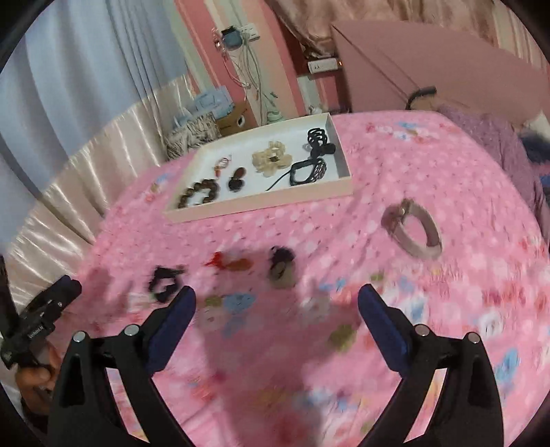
The camera is separated from the spot at pixel 296,386 by 15.4 centimetres.
The camera is separated from the spot at pixel 285,348 by 18.3 centimetres.
The camera is separated from the spot at pixel 182,343 by 21.2 centimetres.
The camera is separated from the spot at pixel 428,324 by 14.8 centimetres.
The camera is separated from the spot at pixel 327,249 by 24.5 centimetres.
The camera is separated from the spot at pixel 153,338 by 6.4 centimetres.
Measured point to point, the spot at pixel 285,348 and the spot at pixel 296,386 are 4.3 centimetres apart.
From the viewpoint of this photo, the spot at pixel 257,125 is 112.5 centimetres away.
